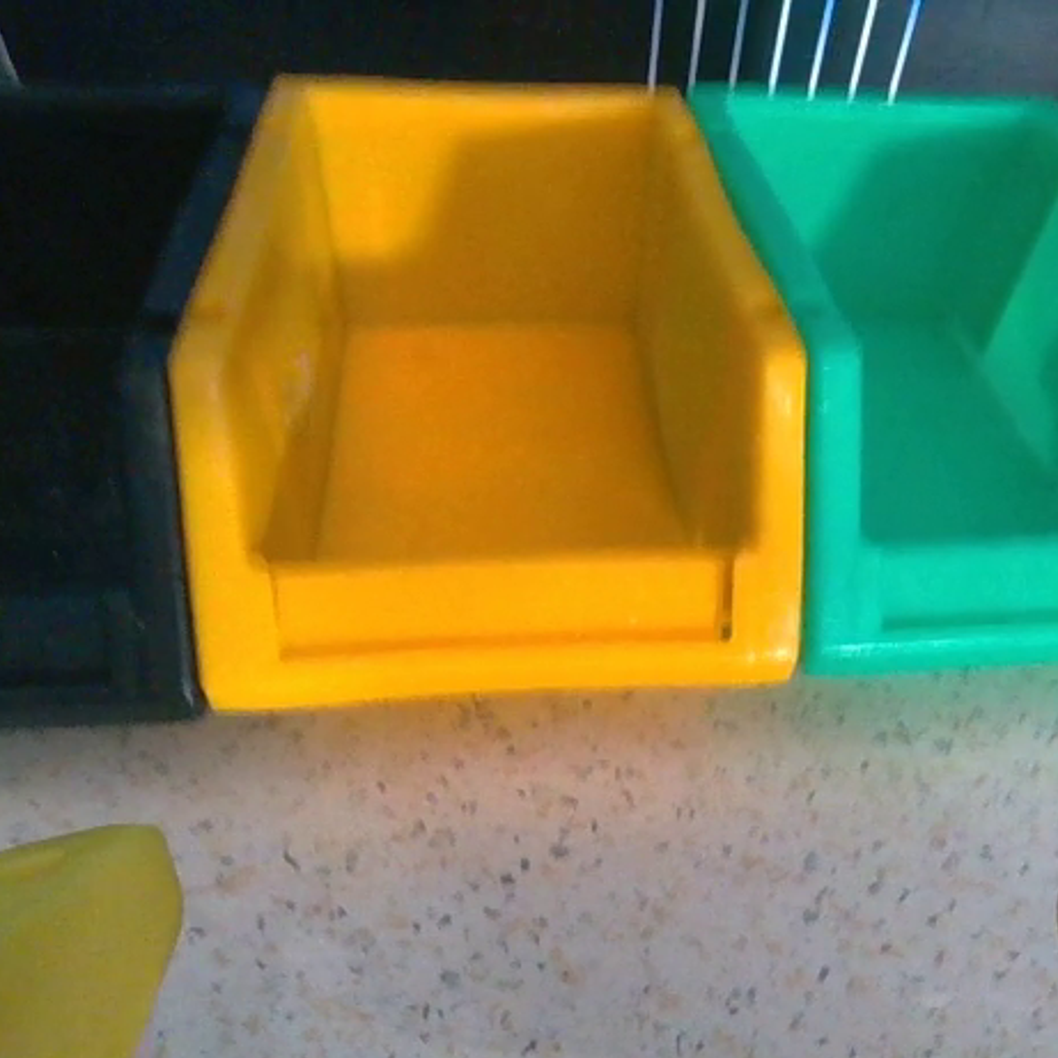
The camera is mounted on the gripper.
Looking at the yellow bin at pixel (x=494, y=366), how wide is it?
11.9 cm

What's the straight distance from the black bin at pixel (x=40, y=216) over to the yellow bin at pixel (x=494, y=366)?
14.3 cm

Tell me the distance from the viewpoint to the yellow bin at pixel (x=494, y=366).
29.7 cm

